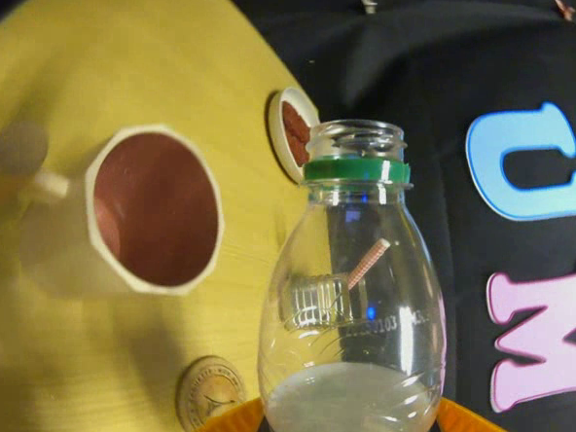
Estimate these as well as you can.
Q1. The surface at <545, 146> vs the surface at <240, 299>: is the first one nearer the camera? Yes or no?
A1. no

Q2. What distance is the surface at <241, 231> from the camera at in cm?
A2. 38.9

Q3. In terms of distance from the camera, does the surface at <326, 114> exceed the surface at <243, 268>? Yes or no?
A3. yes

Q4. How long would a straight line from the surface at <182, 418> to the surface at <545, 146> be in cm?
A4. 85.5

